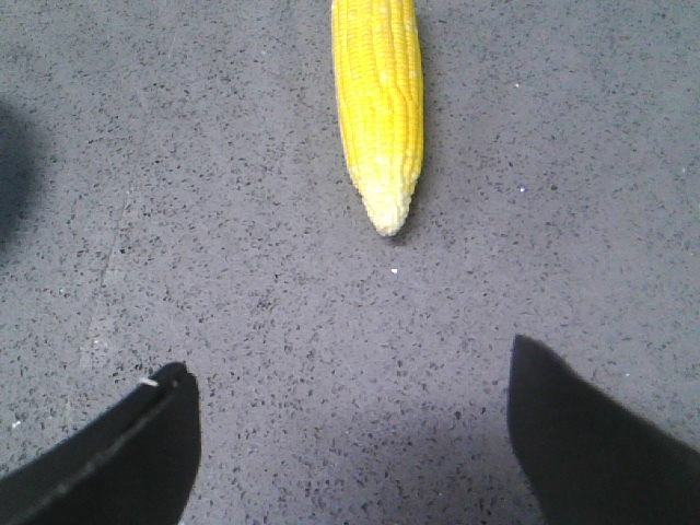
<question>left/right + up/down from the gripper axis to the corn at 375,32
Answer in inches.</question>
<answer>0.4 in right and 3.1 in up.</answer>
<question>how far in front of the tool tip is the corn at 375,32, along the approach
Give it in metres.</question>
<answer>0.224 m.</answer>
